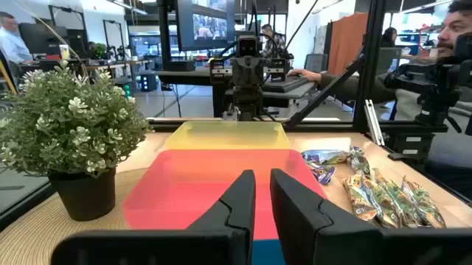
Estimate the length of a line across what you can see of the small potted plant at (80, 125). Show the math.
Physical span: about 15.2 cm
Endpoints: (41, 175), (113, 85)
Span in the image = sqrt((113 - 41)^2 + (175 - 85)^2) = 115 px
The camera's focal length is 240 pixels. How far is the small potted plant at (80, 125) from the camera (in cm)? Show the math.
Distance from the camera = focal length * physical span / span in the image = 240 * 15.2 / 115 = 31.7 cm
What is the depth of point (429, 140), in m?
0.782
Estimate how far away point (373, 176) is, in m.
0.469
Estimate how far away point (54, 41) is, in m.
3.636
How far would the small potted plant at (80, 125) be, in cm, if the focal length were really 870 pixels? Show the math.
Distance from the camera = focal length * physical span / span in the image = 870 * 15.2 / 115 = 115.0 cm
